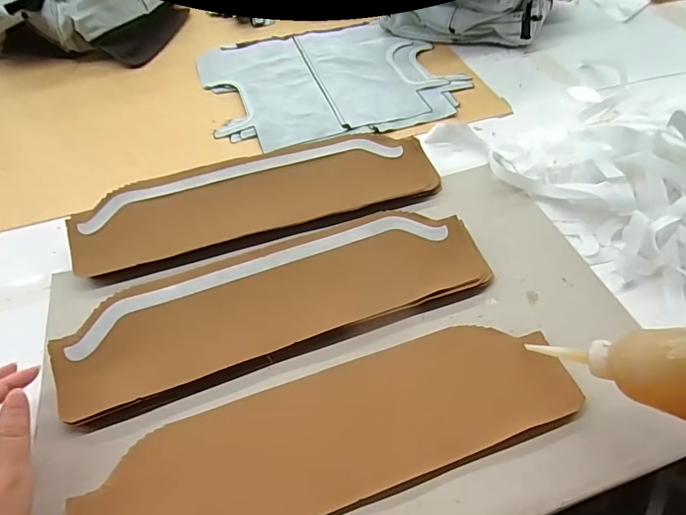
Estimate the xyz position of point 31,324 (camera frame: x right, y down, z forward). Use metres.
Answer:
(-0.313, 0.068, 0.424)

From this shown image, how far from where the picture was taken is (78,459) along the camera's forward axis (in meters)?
0.350

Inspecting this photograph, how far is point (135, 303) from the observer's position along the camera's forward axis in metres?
0.407

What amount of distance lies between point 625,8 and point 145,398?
3.372ft

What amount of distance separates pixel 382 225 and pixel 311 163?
0.429 ft

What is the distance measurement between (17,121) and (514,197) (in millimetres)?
733

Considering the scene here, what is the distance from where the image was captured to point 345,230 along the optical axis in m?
0.460

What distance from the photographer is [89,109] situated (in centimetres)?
64.7

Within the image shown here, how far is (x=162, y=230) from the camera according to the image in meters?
0.479

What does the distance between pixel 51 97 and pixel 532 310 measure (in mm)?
767

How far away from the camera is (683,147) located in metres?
0.466

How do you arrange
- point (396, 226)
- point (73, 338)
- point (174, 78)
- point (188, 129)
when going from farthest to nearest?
1. point (174, 78)
2. point (188, 129)
3. point (396, 226)
4. point (73, 338)

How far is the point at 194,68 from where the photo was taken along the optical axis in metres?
0.712

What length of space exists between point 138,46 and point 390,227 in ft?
1.965

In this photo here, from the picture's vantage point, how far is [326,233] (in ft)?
1.507

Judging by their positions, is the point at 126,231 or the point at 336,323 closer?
the point at 336,323

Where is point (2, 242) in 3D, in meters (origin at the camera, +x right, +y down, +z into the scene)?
(-0.399, -0.017, 0.494)

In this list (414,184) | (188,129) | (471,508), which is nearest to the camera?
(471,508)

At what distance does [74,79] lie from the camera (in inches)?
27.56

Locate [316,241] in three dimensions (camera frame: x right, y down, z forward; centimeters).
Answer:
(-2.8, -1.7, 45.2)

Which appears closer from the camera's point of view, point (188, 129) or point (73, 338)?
point (73, 338)

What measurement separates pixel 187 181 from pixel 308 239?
0.176 meters
